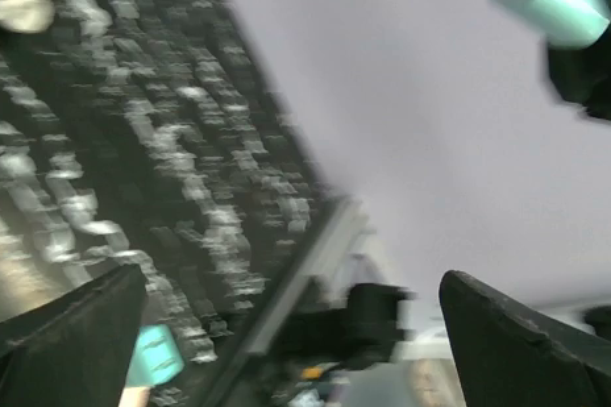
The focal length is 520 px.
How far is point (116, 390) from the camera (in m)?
0.125
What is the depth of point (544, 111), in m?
0.695
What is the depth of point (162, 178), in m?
0.528
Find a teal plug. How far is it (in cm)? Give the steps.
Pixel: (156, 365)
Endpoints: (155, 325), (155, 385)
Size in the image = 385 − 325 = 60 px
Real size ≈ 4.3 cm
Distance = focal length × real size / size in the image = 520 × 4.3 / 60 = 37.3 cm
